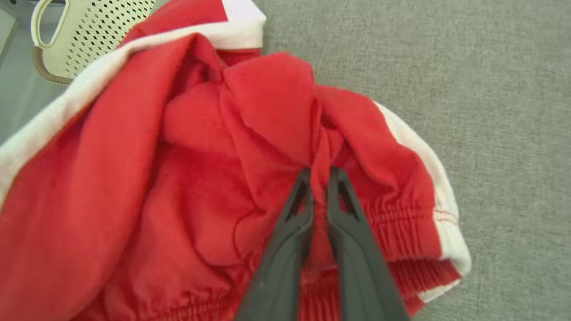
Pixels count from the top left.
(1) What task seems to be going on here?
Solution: handling laundry
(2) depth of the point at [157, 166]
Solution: The point at [157, 166] appears at a camera distance of 4.8 in.
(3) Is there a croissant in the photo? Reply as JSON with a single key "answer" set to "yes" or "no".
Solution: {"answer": "no"}
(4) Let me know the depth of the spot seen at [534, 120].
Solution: Along the camera's viewing axis, the spot seen at [534, 120] is 4.9 in out.
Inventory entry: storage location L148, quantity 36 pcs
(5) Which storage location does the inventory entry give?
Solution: L148
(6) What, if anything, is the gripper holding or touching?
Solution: red fabric with white trim
